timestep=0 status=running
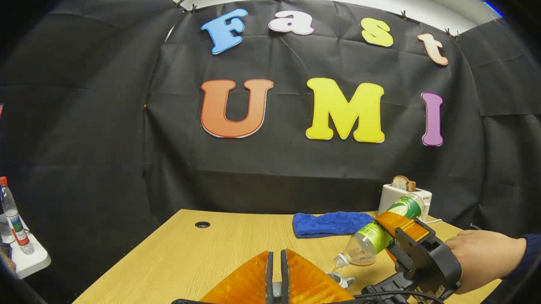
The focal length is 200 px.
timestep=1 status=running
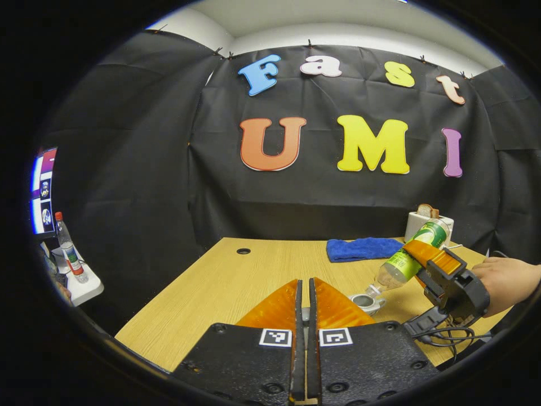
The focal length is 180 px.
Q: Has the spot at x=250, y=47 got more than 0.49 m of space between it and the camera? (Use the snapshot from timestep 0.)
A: yes
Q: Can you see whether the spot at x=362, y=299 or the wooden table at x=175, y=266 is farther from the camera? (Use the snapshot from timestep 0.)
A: the wooden table at x=175, y=266
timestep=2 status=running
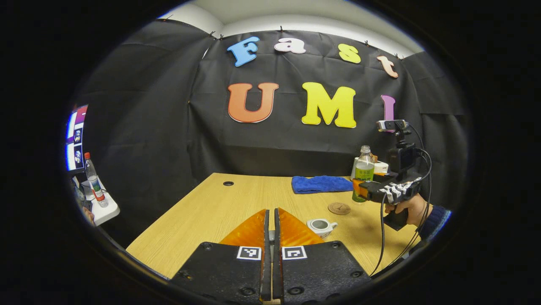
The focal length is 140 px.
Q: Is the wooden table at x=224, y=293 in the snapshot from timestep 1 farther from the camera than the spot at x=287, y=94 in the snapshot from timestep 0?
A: no
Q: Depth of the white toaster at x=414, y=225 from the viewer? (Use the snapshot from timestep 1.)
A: approximately 0.555 m
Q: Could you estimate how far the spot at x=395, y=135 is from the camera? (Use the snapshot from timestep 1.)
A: approximately 0.617 m
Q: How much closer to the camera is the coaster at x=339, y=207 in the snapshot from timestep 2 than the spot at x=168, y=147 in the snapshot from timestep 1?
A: 0.279 m
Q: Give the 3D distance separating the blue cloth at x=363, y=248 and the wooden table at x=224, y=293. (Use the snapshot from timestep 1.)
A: approximately 0.492 m
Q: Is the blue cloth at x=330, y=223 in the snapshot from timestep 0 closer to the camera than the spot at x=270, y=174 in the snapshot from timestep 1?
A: yes
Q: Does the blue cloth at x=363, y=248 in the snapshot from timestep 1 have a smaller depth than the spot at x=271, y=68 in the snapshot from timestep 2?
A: yes
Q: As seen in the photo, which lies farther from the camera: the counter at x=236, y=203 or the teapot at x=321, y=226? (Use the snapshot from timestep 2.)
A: the counter
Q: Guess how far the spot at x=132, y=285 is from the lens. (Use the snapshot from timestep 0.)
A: approximately 0.231 m
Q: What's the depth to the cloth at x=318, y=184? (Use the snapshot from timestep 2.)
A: approximately 0.604 m
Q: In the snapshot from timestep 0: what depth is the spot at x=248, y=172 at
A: approximately 0.764 m
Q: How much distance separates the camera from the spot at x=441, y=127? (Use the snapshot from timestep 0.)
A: approximately 0.686 m
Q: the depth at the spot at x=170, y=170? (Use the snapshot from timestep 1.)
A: approximately 0.720 m
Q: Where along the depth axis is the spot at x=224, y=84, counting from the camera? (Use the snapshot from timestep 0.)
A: approximately 0.816 m
